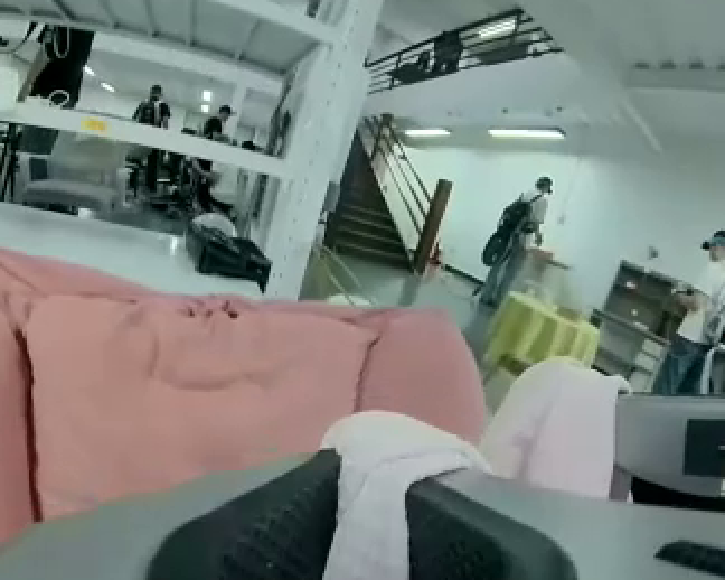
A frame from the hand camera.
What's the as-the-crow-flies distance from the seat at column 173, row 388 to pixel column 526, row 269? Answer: 4.11 meters
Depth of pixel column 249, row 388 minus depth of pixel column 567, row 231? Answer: -3.45 meters
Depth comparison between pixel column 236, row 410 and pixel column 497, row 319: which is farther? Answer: pixel column 497, row 319
